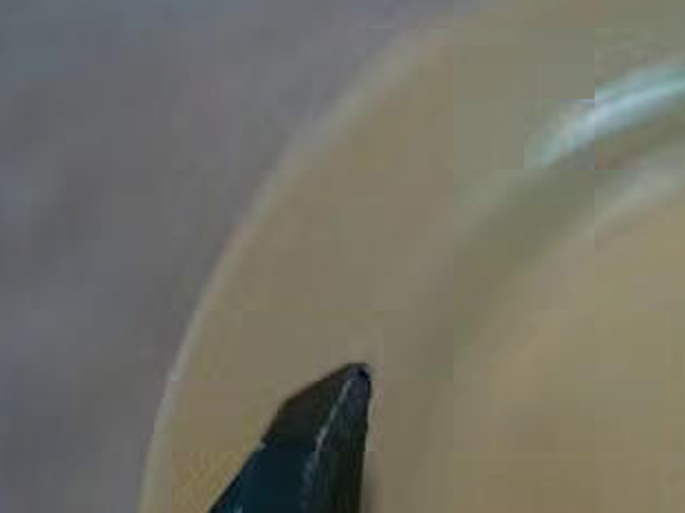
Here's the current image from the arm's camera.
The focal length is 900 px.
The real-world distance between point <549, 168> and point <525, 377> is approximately 4.1cm.
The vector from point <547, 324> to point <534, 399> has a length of 1.4cm.
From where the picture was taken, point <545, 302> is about 14.3cm away.
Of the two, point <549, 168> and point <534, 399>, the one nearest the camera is point <534, 399>.
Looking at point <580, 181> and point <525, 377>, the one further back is point <580, 181>.
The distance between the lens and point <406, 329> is 13.5cm.
